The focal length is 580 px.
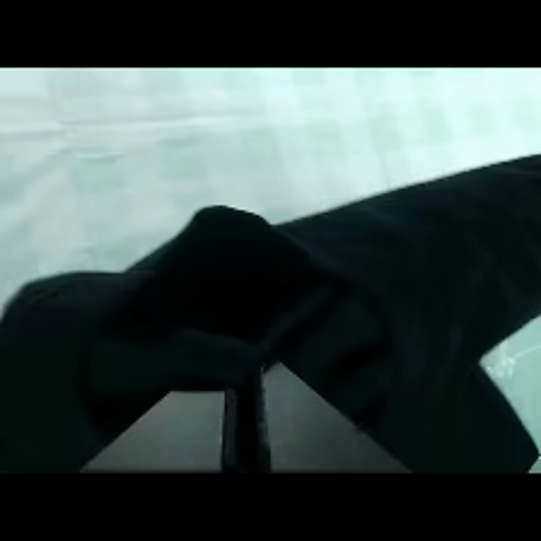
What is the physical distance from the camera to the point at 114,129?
46.6 cm

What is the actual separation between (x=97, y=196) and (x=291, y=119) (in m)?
0.204

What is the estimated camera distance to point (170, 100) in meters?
0.494

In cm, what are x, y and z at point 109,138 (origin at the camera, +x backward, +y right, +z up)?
(-46.3, -11.4, 11.3)

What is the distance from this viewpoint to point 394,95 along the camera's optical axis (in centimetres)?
61.4

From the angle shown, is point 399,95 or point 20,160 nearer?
point 20,160

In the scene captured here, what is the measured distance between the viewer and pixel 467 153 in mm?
650

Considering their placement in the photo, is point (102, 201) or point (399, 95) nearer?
point (102, 201)

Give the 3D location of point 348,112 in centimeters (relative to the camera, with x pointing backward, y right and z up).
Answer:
(-58.2, 9.7, 16.8)

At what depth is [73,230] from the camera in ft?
1.442

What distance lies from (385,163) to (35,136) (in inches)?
13.30

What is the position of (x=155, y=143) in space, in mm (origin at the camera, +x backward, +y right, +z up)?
(-481, -80, 113)

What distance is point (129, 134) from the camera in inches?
18.56

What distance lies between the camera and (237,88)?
0.526 m

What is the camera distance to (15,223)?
420 millimetres

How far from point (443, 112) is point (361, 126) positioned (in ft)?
0.392

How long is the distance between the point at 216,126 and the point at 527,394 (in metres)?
0.442

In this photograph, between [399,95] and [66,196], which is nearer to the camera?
[66,196]

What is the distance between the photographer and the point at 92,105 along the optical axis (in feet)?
1.514

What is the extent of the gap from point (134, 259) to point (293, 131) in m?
0.202

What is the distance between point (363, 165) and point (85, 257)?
292 mm
